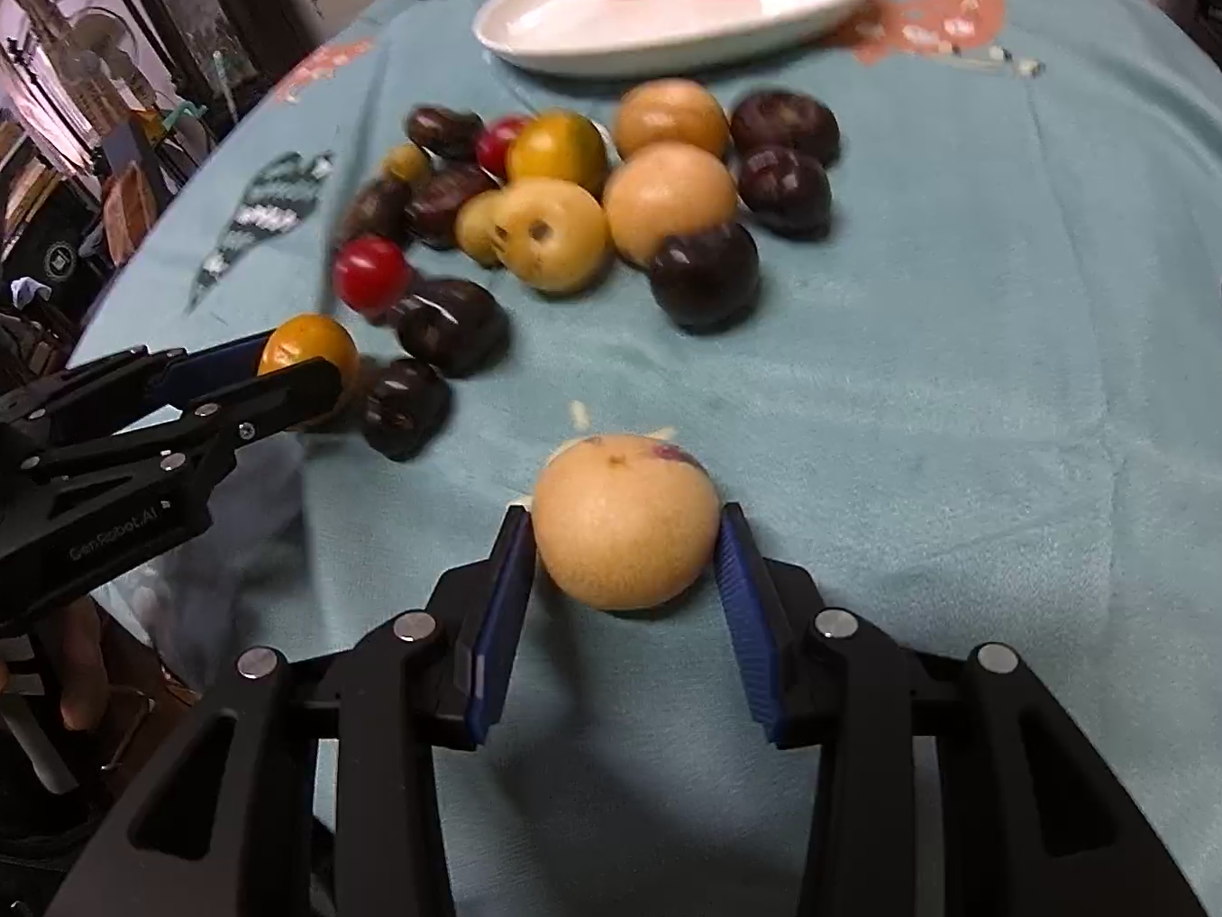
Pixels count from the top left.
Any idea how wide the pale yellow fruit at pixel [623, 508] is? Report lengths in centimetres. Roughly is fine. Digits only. 4
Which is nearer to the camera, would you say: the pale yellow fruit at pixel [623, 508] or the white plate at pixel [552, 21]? pale yellow fruit
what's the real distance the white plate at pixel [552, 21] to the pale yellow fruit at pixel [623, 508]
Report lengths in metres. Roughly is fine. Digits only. 0.36
